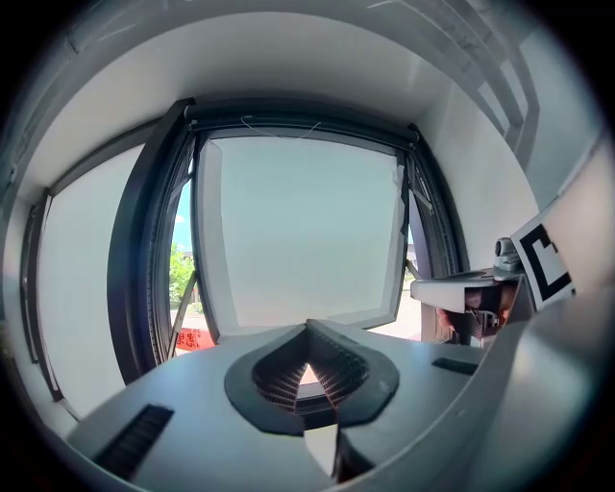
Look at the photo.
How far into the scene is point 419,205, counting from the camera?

About 49.7 cm.

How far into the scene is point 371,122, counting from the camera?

About 40.1 cm.

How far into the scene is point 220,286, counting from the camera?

About 45.4 cm.

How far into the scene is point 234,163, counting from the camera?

About 42.3 cm.

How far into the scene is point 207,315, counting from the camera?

About 42.4 cm.

